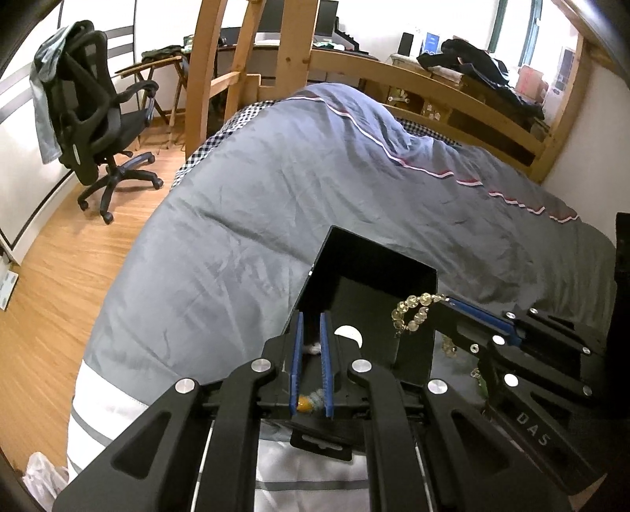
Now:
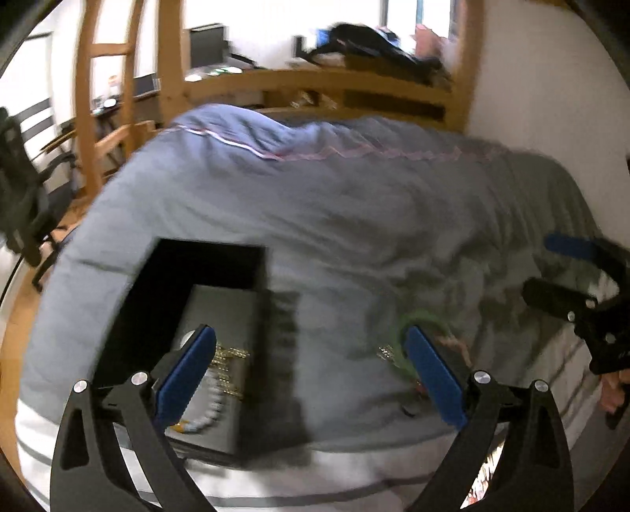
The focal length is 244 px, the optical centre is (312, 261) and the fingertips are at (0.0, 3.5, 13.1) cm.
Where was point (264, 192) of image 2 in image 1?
[398, 198]
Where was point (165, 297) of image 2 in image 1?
[319, 284]
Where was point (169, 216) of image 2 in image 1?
[318, 195]
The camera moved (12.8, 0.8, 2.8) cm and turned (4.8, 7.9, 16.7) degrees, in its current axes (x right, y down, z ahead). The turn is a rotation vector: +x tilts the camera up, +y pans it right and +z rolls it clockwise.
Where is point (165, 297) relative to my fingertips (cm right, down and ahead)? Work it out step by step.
Same point in image 1: (319, 284)
Lens distortion: too large to triangulate
Depth ~ 20.9 cm
Right of the camera ~ -14.7 cm
Down from the camera ~ 3.5 cm
Offset = (right, down, depth) - fingertips = (-14.7, 3.5, 20.9) - (0.0, 3.5, 13.1) = (-14.7, 0.0, 7.8) cm
If I closed now, would that point be between the fingertips? no
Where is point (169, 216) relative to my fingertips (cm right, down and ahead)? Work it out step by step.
Same point in image 1: (318, 195)
Lens distortion: too large to triangulate
Depth ~ 27.5 cm
Right of the camera ~ -18.7 cm
Down from the camera ~ -5.9 cm
Offset = (right, down, depth) - fingertips = (-18.7, -5.9, 27.5) - (0.0, 3.5, 13.1) = (-18.7, -9.4, 14.4) cm
If I closed now, would that point be between the fingertips? no
